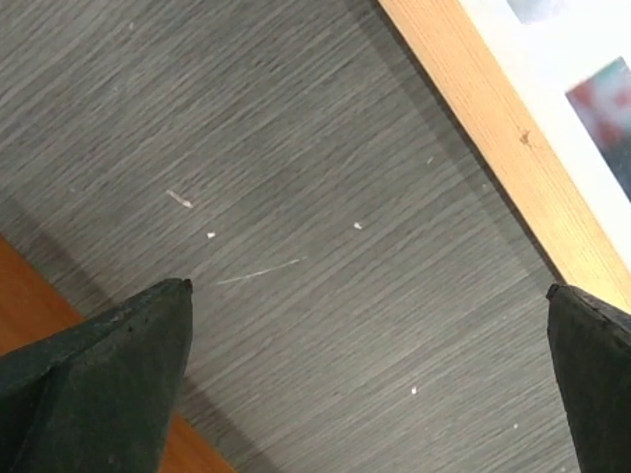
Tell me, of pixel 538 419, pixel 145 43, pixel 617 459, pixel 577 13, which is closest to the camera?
pixel 617 459

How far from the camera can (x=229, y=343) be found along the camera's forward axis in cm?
24.7

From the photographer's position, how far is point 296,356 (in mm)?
245

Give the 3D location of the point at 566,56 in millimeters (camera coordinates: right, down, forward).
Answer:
(86, -62, 198)

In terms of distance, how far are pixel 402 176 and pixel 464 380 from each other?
0.088m

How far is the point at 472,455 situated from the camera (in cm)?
25.0

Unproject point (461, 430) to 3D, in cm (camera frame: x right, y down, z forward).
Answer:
(6.1, 8.1, 24.7)

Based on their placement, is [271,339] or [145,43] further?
[271,339]

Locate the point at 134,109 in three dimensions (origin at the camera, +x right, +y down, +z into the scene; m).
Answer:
(-0.065, -0.046, 0.224)

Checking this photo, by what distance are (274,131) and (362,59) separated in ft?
0.134

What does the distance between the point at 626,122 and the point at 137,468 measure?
0.614ft

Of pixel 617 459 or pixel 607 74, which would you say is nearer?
pixel 617 459

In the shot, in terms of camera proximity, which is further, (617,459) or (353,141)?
(353,141)

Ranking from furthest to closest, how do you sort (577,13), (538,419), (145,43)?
(538,419), (145,43), (577,13)

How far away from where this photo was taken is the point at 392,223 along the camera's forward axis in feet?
0.741

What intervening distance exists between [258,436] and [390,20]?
17.3cm

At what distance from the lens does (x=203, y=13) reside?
0.695ft

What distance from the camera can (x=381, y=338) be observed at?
9.42 inches

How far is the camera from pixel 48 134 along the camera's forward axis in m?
0.230

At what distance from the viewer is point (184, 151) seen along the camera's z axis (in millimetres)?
227

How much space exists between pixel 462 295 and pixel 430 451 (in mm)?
71

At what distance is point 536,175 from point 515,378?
0.086 meters

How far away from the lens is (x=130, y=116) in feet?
0.739
